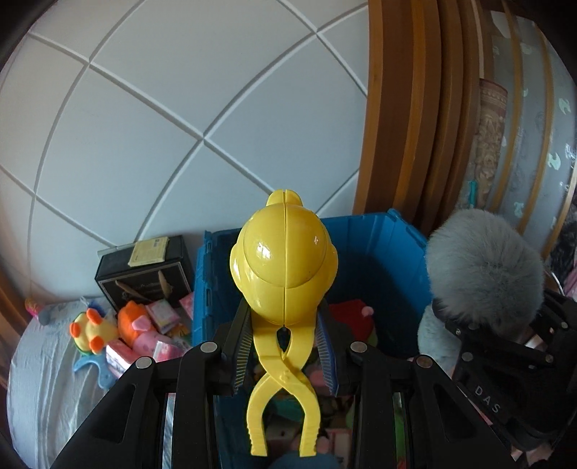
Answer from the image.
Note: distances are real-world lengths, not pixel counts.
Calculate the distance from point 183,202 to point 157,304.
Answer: 11.0 in.
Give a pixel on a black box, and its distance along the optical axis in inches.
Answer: 144,278, 18.7 in
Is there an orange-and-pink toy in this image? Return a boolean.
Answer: True
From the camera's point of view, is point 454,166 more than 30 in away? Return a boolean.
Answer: False
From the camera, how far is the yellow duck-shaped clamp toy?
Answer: 3.6 in.
